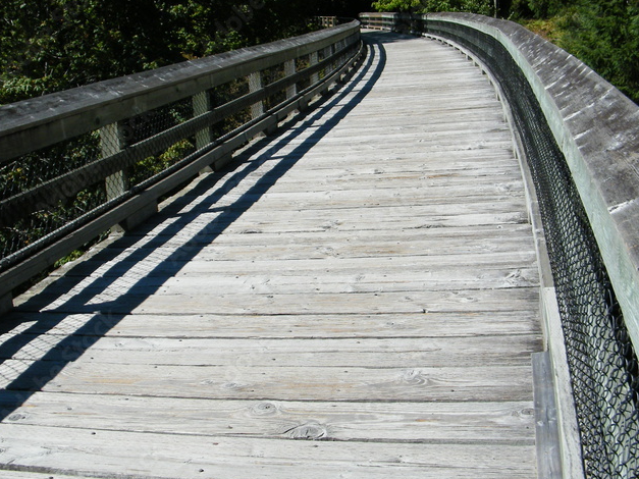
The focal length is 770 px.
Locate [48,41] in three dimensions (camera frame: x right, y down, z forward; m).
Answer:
(-7.65, -5.59, 21.35)

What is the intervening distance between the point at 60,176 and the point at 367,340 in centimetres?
203

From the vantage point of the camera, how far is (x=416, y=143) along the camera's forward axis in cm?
757

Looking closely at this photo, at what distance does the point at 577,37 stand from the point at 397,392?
688 inches

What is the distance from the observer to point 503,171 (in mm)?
6076

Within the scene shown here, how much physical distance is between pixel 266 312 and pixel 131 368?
74cm

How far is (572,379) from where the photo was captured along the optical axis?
220 centimetres

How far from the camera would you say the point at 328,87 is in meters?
12.4

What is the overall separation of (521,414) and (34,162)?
5045mm

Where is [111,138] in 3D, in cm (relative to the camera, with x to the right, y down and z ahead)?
(-135, -66, 493)

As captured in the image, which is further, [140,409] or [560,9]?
[560,9]

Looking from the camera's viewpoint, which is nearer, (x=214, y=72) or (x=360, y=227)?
(x=360, y=227)

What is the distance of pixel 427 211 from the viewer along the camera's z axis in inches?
205

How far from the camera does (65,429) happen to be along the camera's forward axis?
2.78m

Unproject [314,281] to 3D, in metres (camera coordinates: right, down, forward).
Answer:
(-0.03, 0.22, 4.09)

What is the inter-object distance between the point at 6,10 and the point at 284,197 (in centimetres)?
1876

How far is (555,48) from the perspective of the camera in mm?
4731

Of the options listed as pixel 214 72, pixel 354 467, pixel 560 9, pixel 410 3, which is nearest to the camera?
pixel 354 467

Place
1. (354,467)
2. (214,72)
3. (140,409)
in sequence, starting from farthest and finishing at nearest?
(214,72) → (140,409) → (354,467)

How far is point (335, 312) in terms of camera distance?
367 cm

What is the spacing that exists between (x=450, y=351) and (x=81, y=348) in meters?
1.64

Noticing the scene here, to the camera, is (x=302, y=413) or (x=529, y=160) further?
(x=529, y=160)

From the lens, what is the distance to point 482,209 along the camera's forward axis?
16.8 feet
